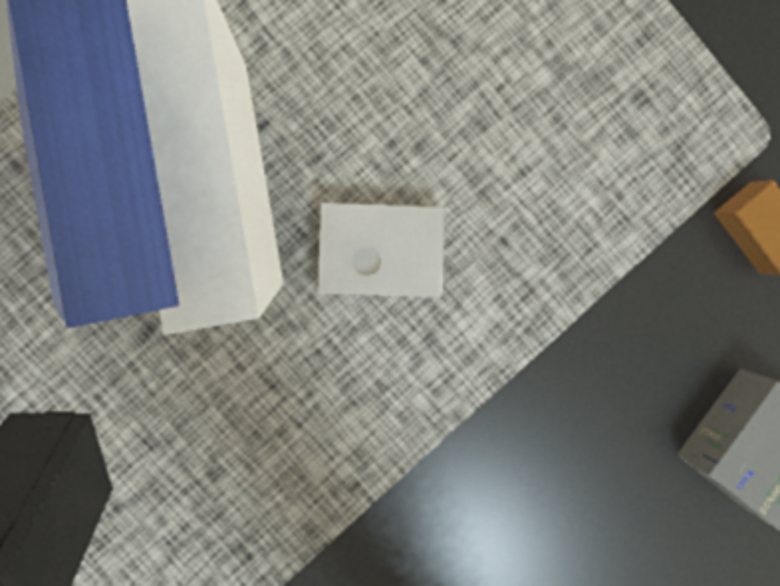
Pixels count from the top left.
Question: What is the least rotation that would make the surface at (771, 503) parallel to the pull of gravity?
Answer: ~89 degrees.

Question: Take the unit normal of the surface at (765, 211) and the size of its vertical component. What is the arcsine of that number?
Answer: ~90 degrees.

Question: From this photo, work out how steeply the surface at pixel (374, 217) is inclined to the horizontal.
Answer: ~0 degrees.

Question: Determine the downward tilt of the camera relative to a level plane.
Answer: ~83 degrees.

